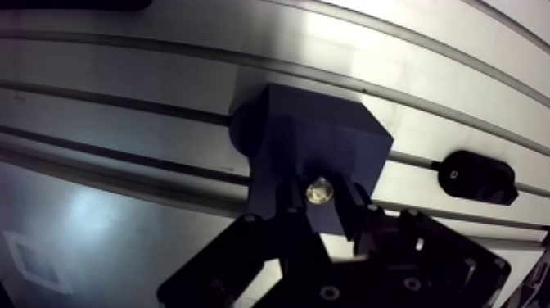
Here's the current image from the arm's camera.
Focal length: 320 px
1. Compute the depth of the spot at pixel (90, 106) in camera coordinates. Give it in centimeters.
23.5
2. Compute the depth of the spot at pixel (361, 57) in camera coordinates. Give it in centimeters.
21.7
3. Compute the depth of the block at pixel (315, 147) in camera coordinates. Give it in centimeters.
17.4
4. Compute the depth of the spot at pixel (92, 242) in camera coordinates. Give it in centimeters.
28.9
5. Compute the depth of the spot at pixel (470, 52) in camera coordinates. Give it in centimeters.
21.0
